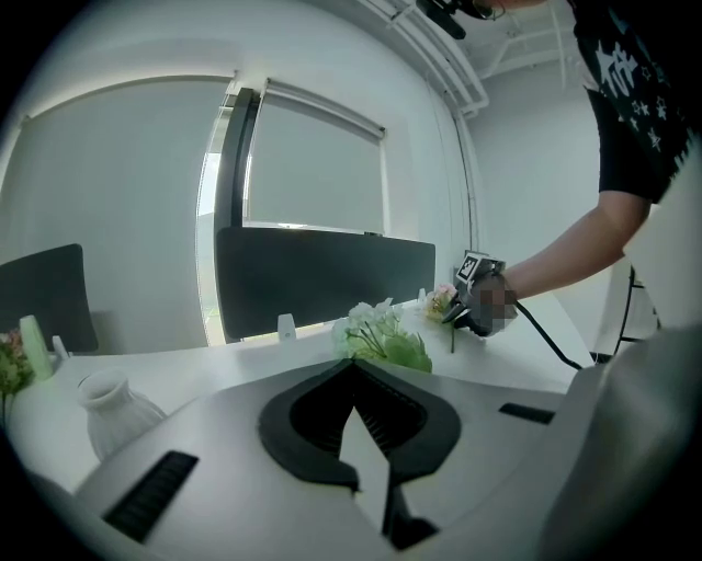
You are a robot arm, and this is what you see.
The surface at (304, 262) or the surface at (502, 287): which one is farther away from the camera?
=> Looks like the surface at (304, 262).
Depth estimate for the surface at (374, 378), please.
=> It's roughly 81 millimetres from the lens.
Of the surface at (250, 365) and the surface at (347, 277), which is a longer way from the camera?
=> I think the surface at (347, 277).
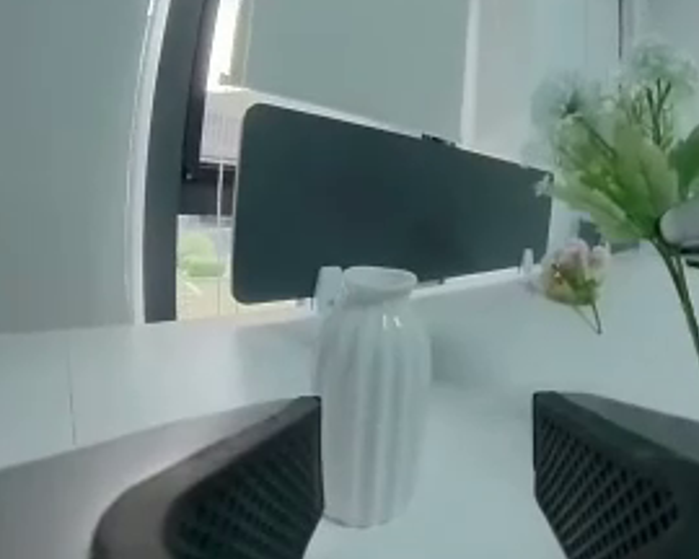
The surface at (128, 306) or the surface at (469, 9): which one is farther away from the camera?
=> Looks like the surface at (469, 9).
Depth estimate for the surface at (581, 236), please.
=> It's roughly 1300 millimetres from the lens.
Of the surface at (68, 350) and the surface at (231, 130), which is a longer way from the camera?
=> I think the surface at (231, 130).
